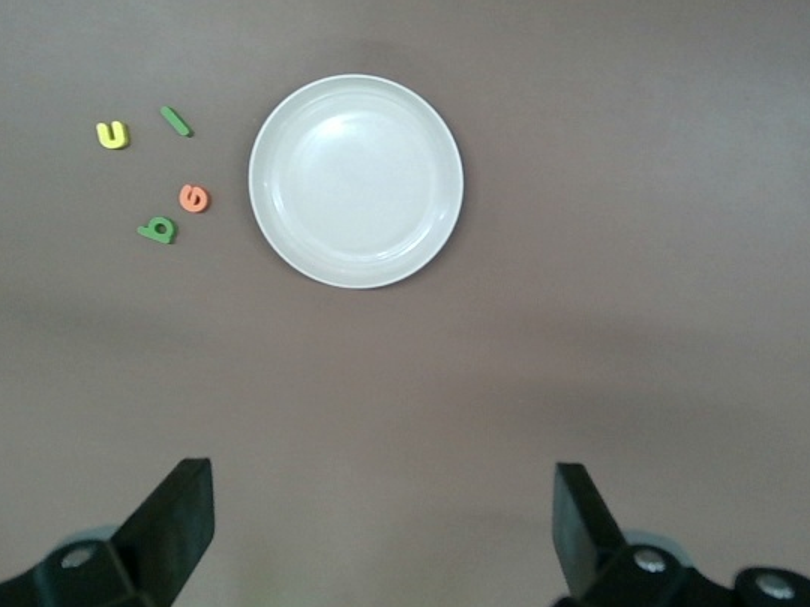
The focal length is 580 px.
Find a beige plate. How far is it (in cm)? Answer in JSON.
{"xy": [357, 182], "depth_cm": 55.8}
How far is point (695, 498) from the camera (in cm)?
62.3
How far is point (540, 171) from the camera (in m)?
0.566
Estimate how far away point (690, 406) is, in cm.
60.7
